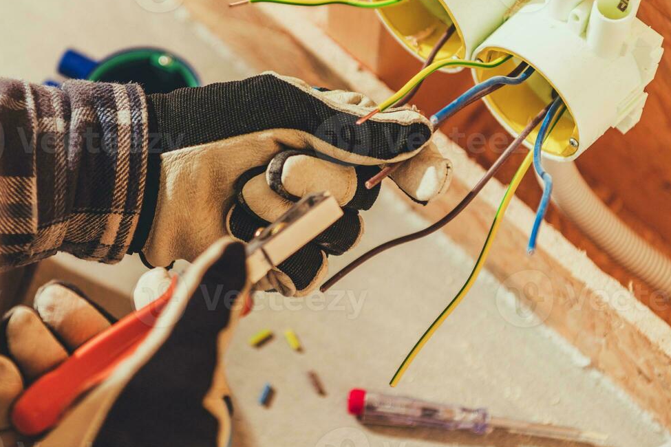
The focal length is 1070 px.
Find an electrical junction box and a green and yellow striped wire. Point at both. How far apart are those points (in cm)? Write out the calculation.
Electrical junction box: pixel (516, 18), depth ≈ 54.3 cm
Green and yellow striped wire: pixel (477, 265), depth ≈ 54.7 cm
Gap across the image ≈ 12.7 cm
Depth gap = 54.7 - 54.3 = 0.4 cm
Total distance = √(gap across the image² + depth gap²) = √(12.7² + 0.4²) = 12.7 cm
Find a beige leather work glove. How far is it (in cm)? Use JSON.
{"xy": [272, 168], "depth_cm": 55.4}
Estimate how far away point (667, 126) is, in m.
0.707
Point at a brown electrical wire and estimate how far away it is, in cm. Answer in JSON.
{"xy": [449, 216], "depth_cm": 54.7}
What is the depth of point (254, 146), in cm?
56.7
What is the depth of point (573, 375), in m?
0.654
